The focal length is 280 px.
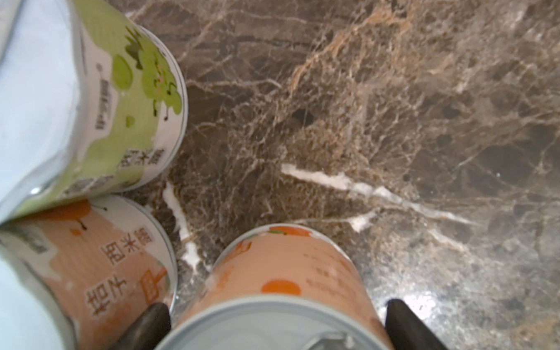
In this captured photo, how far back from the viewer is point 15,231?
0.255 feet

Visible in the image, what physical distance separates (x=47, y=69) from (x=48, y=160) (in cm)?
2.2

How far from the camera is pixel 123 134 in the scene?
0.086 m

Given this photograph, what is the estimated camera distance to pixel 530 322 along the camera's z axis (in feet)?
0.413

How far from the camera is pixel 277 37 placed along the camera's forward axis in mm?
120

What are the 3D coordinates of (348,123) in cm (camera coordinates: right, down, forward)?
(3.0, -2.2, 12.2)

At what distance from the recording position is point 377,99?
0.120 meters

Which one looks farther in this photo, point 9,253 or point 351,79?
point 351,79

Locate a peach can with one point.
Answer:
(280,269)

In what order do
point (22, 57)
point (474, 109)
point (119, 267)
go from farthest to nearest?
point (474, 109) → point (119, 267) → point (22, 57)

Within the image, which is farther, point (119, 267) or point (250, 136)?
point (250, 136)

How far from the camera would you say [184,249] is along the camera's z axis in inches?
5.22

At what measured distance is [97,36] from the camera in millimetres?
72

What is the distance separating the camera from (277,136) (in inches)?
4.91

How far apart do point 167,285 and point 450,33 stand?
0.158 metres

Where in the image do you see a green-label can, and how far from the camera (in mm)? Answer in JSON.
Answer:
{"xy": [125, 84], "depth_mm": 82}

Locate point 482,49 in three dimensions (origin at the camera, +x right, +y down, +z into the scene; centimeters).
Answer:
(8.5, -5.0, 11.6)

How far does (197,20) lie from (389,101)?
0.092m

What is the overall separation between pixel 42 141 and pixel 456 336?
0.168 metres
